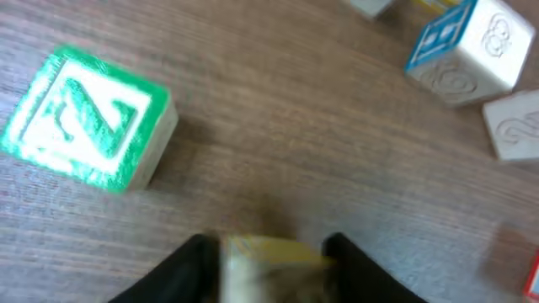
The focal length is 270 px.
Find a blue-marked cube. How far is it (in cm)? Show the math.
Location: (466, 46)
Edge pixels: (430, 21), (517, 82)
Span in the image = sqrt((517 - 430)^2 + (82 - 21)^2) = 106 px
Actual span ≈ 4.5 cm
Distance from the camera = focal length * actual span / span in the image = 270 * 4.5 / 106 = 11.5 cm
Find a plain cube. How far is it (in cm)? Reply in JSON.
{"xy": [514, 126], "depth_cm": 12.2}
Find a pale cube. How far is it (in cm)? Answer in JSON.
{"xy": [269, 263], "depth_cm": 7.7}
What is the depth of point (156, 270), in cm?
6.7
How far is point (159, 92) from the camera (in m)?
0.075
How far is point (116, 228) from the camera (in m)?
0.094
